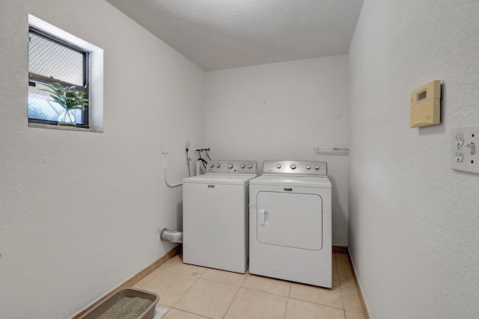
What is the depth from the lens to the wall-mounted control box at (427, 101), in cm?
69.0
